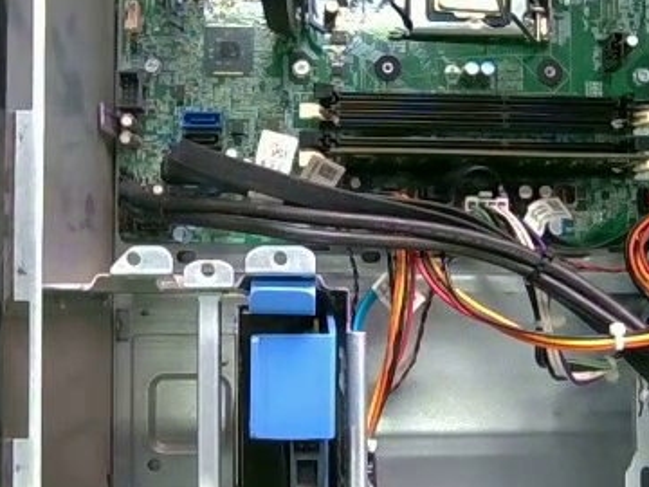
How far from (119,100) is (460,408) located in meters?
0.210

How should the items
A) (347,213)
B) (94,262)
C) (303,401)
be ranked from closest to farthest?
(303,401) < (347,213) < (94,262)

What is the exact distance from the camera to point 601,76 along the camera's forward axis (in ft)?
1.088

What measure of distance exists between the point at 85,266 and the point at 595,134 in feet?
0.748

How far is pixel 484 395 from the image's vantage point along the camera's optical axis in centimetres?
33.4

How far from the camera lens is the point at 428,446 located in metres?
0.330

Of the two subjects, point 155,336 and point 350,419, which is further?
point 155,336

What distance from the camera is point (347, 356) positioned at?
18.8cm

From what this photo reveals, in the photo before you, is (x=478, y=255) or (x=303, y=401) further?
(x=478, y=255)

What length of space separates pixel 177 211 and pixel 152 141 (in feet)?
0.219

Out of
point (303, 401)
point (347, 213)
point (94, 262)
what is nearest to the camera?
point (303, 401)

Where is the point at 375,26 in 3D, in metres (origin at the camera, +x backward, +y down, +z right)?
(-0.330, -0.099, 0.024)

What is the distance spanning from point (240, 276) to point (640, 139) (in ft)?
0.697

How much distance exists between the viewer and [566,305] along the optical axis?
258 millimetres

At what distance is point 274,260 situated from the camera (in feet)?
0.586

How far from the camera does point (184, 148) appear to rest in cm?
26.6

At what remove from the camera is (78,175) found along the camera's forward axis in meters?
0.268

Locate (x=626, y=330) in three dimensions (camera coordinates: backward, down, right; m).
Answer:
(-0.240, 0.030, 0.104)

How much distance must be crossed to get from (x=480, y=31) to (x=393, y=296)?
139 mm

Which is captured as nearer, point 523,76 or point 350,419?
point 350,419

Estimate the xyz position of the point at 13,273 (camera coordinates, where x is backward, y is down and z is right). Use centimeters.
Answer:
(-16.7, 0.7, -7.2)

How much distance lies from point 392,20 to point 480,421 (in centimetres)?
19.1

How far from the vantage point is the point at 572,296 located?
0.255 m
